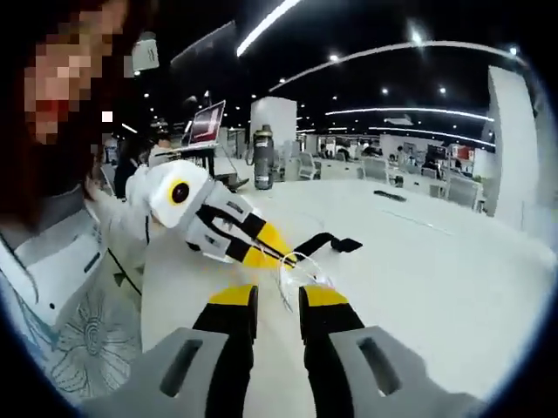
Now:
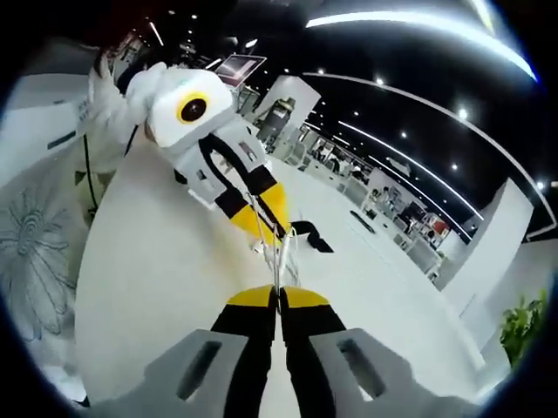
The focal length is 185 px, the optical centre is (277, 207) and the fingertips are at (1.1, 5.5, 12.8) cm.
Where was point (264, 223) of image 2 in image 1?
[272, 257]
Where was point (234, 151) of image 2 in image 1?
[224, 211]
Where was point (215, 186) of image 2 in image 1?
[222, 243]
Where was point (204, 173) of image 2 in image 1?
[210, 236]
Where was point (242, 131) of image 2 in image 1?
[225, 193]
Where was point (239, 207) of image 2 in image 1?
[245, 252]
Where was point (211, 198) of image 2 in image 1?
[222, 253]
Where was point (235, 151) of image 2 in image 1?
[226, 211]
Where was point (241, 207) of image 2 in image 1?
[246, 251]
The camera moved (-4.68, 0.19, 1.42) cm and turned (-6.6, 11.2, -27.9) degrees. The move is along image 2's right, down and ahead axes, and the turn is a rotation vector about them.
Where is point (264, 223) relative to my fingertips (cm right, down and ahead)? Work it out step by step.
Match in image 1: (272, 257)
Lens distortion: small
With the camera's turn undone = (272, 257) rotated by (6.6, -11.2, 27.9) degrees = (219, 220)
Parallax in x = 219 − 264 = -45 px
Pixels from centre = 219 − 277 = -58 px
Depth = (focal length × move right − pixels from centre × move ahead) ÷ parallax = (185 × (-4.68) − (-58) × 1.42) ÷ (-45) = (-865.8 − (-82.36)) ÷ (-45) = -783.44 ÷ (-45) = 17.4 cm
Right of the camera = (x − centre x) × depth ÷ focal length = (264 − 277) × 17.4 ÷ 185 = -1.2 cm
Down from the camera = (y − centre y) × depth ÷ focal length = (223 − 207) × 17.4 ÷ 185 = 1.5 cm
From the fingertips = (right, down, depth) − fingertips = (-1.2, 1.5, 17.4) − (1.1, 5.5, 12.8) = (-2.3, -4.0, 4.6) cm
Would closing now pinch that exact spot? no
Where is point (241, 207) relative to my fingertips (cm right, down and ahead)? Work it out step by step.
Match in image 1: (246, 251)
Lens distortion: small
With the camera's turn undone = (246, 251) rotated by (6.6, -11.2, 27.9) degrees = (196, 202)
Parallax in x = 196 − 241 = -45 px
Pixels from centre = 196 − 277 = -81 px
Depth = (focal length × move right − pixels from centre × move ahead) ÷ parallax = (185 × (-4.68) − (-81) × 1.42) ÷ (-45) = (-865.8 − (-115.02)) ÷ (-45) = -750.78 ÷ (-45) = 16.7 cm
Right of the camera = (x − centre x) × depth ÷ focal length = (241 − 277) × 16.7 ÷ 185 = -3.2 cm
Down from the camera = (y − centre y) × depth ÷ focal length = (207 − 207) × 16.7 ÷ 185 = 0.0 cm
From the fingertips = (right, down, depth) − fingertips = (-3.2, 0.0, 16.7) − (1.1, 5.5, 12.8) = (-4.3, -5.5, 3.9) cm
Would closing now pinch that exact spot? no
